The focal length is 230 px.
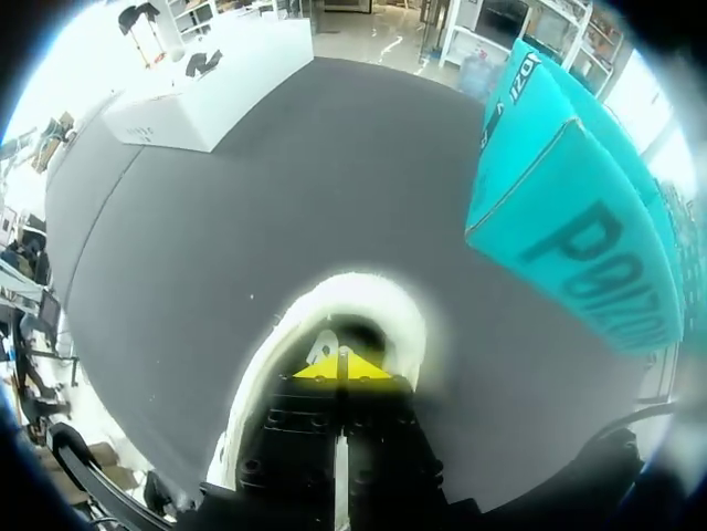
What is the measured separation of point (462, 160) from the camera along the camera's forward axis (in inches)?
9.07

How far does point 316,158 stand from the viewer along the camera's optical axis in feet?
0.750

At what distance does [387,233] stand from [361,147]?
108mm

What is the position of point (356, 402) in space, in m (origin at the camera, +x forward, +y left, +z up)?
(0.074, -0.003, -0.048)

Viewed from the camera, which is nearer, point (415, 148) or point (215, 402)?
point (215, 402)

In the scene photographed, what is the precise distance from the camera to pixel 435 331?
180mm

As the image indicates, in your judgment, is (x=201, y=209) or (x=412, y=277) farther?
(x=201, y=209)

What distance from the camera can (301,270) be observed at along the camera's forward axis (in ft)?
0.638

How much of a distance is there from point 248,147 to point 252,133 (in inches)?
1.09

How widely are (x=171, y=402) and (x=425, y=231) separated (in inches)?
12.02

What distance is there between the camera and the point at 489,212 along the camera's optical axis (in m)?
0.153

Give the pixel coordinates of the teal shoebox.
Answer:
(576, 221)

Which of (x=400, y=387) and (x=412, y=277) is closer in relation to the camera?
(x=400, y=387)

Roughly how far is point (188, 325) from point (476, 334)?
265mm

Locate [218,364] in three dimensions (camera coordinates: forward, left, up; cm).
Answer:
(17.1, 11.3, -8.5)

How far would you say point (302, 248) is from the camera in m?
0.200

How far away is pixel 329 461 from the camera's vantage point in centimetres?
5.0

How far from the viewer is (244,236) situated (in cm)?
20.4
